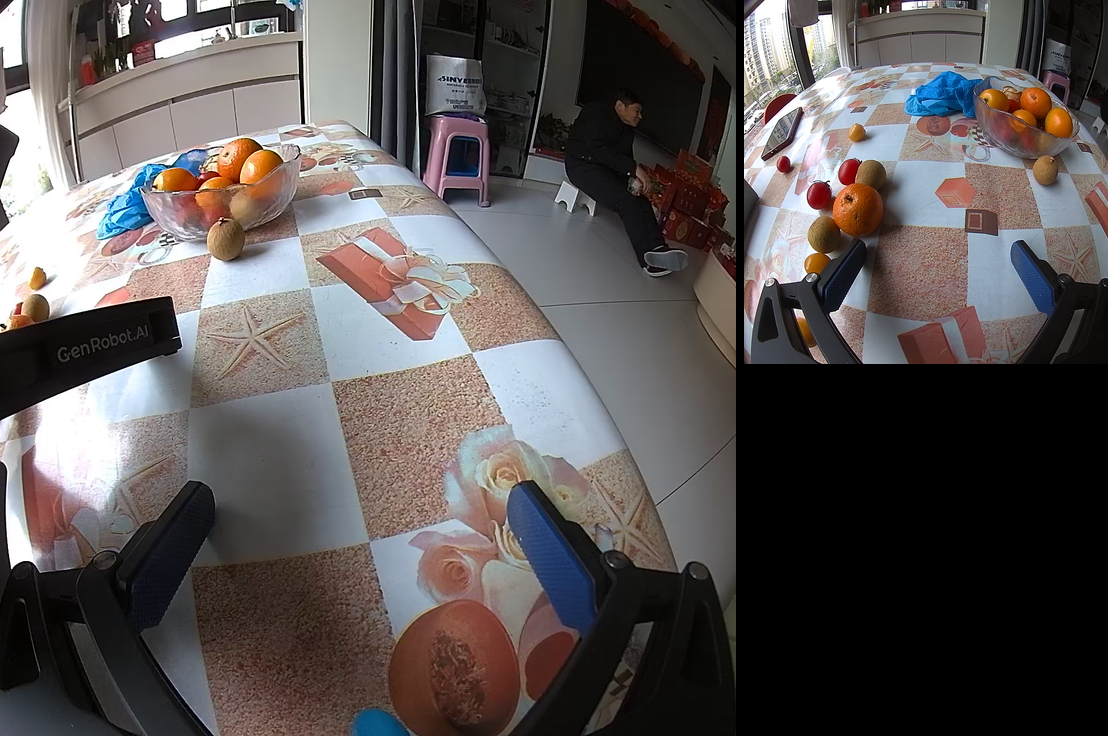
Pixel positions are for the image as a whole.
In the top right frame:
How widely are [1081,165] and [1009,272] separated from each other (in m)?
0.17

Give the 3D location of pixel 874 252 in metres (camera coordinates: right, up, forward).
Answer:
(-0.037, -0.049, 0.112)

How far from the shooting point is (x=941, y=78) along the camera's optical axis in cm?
22.1

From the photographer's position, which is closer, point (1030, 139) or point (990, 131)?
point (1030, 139)

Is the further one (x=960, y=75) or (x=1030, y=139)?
(x=960, y=75)

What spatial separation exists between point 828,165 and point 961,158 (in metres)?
0.14

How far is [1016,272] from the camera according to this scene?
95 millimetres

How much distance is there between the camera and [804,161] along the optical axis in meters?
0.18

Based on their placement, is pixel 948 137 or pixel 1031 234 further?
pixel 948 137

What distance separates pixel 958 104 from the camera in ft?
0.70

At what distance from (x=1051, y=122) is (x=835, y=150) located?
0.25 meters

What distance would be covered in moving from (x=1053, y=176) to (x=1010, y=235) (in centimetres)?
7.0

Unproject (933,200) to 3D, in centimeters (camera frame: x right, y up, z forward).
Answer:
(0.6, -1.4, 13.7)

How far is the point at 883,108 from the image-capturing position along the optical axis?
0.24m

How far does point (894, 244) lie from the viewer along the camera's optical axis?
0.379 ft

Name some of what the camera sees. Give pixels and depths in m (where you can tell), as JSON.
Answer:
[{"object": "yellow tomato", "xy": [816, 262], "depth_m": 0.089}, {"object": "glass bowl", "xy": [1003, 131]}, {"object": "yellow fruit", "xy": [857, 132], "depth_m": 0.186}, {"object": "blue plastic bag", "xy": [942, 94], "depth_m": 0.206}, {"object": "small red tomato", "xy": [783, 163]}, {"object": "phone", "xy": [783, 132]}]

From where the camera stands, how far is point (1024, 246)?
0.09 m

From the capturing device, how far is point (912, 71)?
15.01 inches
